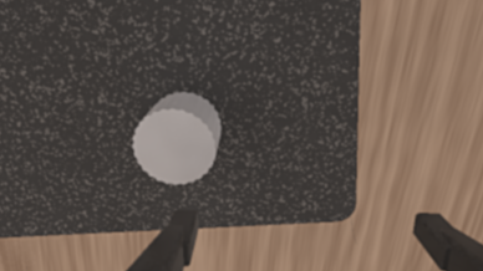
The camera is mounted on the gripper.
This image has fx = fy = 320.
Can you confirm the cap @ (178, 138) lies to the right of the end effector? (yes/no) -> no
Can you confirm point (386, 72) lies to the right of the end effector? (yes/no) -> yes
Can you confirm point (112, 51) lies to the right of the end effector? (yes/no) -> no
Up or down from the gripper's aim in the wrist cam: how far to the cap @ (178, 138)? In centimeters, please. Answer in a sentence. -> Shift 2.3 cm up to line up.
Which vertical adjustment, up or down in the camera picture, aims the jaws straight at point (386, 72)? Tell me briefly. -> Up, in the image.
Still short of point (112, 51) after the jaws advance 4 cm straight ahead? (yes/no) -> no
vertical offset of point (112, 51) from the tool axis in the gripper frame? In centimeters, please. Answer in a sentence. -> Nudge it 5.0 cm up.
